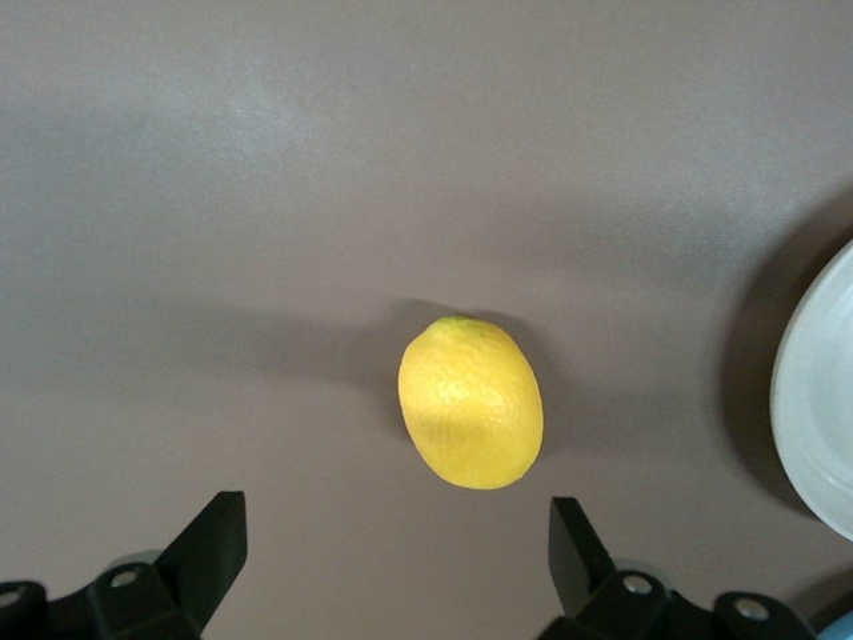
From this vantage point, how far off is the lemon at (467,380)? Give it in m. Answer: 0.212 metres
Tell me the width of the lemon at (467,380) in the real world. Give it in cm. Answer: 6.0 centimetres
